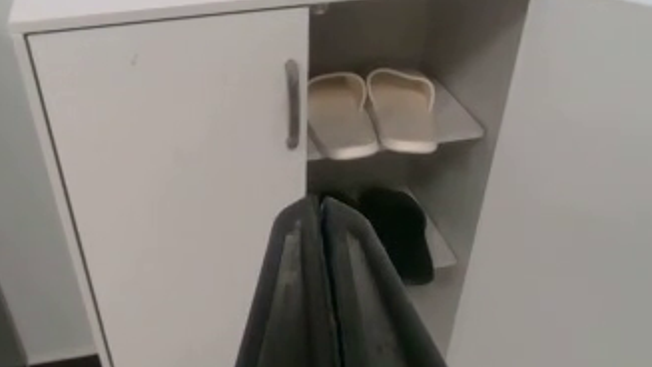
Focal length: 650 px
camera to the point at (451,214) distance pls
approximately 100.8 centimeters
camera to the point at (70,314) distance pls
approximately 117.7 centimeters
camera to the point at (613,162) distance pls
approximately 74.9 centimeters
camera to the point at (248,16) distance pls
approximately 65.1 centimeters
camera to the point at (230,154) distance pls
approximately 73.0 centimeters
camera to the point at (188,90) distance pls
approximately 67.4 centimeters
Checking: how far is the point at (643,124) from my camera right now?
approximately 71.3 centimeters
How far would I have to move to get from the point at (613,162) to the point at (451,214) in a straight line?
approximately 29.4 centimeters
